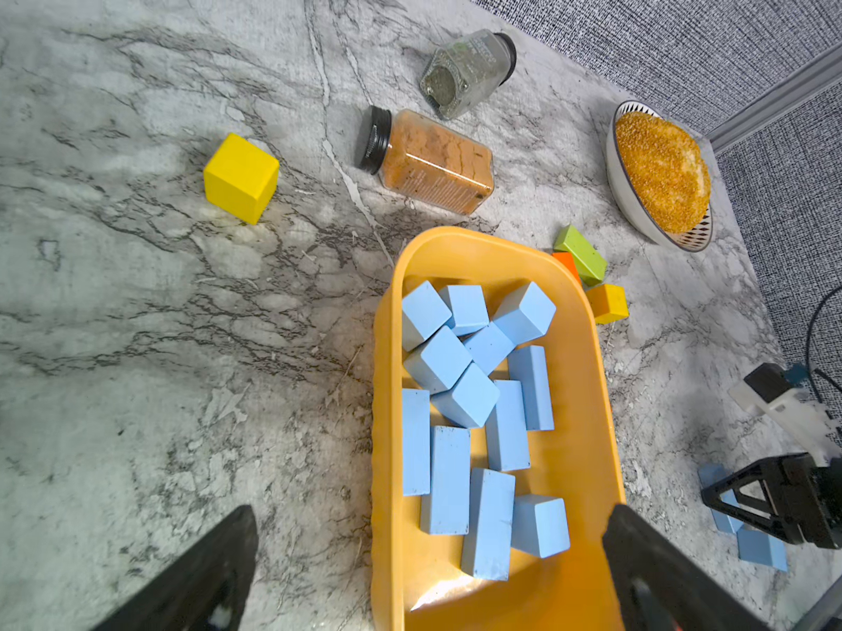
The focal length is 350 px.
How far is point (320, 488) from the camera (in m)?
0.202
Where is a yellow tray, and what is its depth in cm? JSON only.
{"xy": [556, 592], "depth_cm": 23.8}
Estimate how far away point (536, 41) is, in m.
0.451
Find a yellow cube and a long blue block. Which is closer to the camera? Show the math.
Yellow cube: pixel (240, 172), depth ≈ 19.7 cm
Long blue block: pixel (528, 360), depth ≈ 27.0 cm
Compare the depths: 19.7 < 27.0
Closer to the camera: yellow cube
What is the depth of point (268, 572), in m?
0.181
